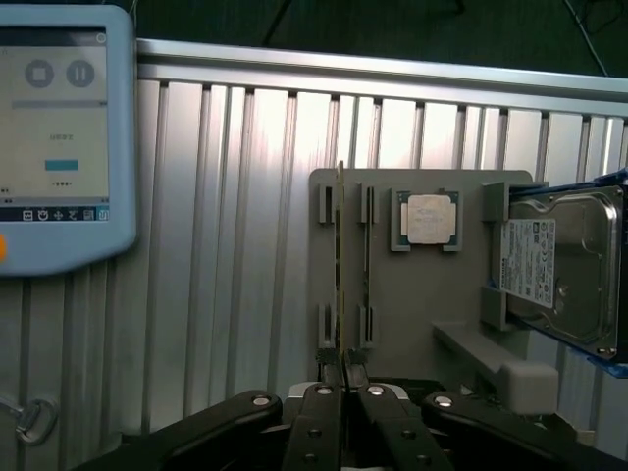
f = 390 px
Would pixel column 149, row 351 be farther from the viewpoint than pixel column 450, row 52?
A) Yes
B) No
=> B) No
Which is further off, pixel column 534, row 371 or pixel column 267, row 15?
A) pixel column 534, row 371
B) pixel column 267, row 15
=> B) pixel column 267, row 15
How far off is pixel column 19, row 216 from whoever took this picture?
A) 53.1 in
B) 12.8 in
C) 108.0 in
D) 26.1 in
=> B) 12.8 in
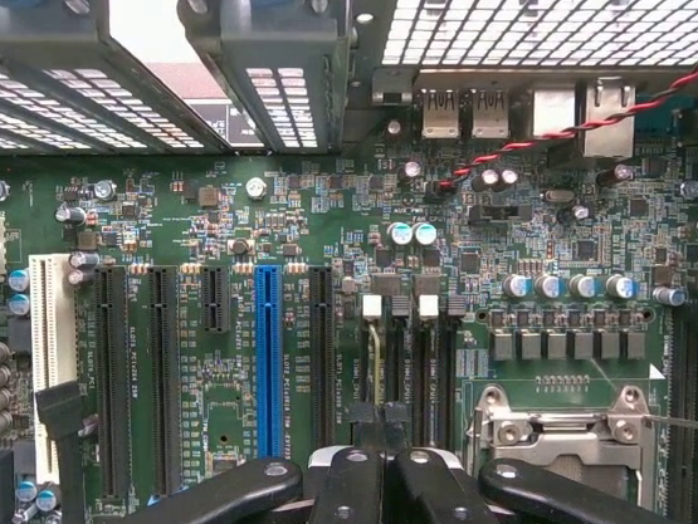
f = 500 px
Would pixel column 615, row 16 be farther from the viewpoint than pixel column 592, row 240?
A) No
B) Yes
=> A) No
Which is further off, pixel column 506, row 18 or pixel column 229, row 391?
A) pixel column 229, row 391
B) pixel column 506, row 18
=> A) pixel column 229, row 391
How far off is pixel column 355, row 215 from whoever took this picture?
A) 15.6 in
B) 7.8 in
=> B) 7.8 in
